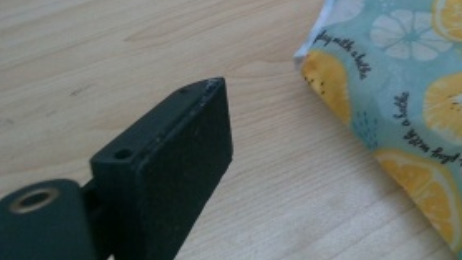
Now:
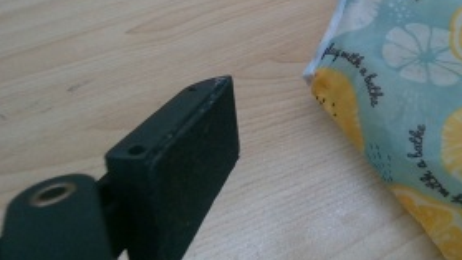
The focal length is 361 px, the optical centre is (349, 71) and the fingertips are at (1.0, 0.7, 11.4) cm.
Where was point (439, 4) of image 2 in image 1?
out of view
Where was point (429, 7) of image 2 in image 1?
out of view
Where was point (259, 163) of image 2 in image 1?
[251, 154]
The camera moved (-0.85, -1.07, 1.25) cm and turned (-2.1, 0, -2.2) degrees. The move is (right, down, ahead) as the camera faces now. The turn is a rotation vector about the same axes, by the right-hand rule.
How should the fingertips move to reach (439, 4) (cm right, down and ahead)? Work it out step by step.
Same point in image 1: out of view, so can't triangulate
Depth ≈ 18.3 cm
Right of the camera = (x − centre x) × depth ÷ focal length = (439 − 349) × 18.3 ÷ 361 = 4.6 cm
Down from the camera = (y − centre y) × depth ÷ focal length = (4 − 71) × 18.3 ÷ 361 = -3.4 cm
Offset = (right, down, depth) − fingertips = (4.6, -3.4, 18.3) − (1.0, 0.7, 11.4) = (3.6, -4.1, 6.9) cm
Is that point where the fingertips would close? no
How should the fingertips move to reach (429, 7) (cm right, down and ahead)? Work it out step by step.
Same point in image 1: out of view, so can't triangulate
Depth ≈ 18.1 cm
Right of the camera = (x − centre x) × depth ÷ focal length = (429 − 349) × 18.1 ÷ 361 = 4.0 cm
Down from the camera = (y − centre y) × depth ÷ focal length = (7 − 71) × 18.1 ÷ 361 = -3.2 cm
Offset = (right, down, depth) − fingertips = (4.0, -3.2, 18.1) − (1.0, 0.7, 11.4) = (3.0, -3.9, 6.7) cm
Is that point where the fingertips would close? no
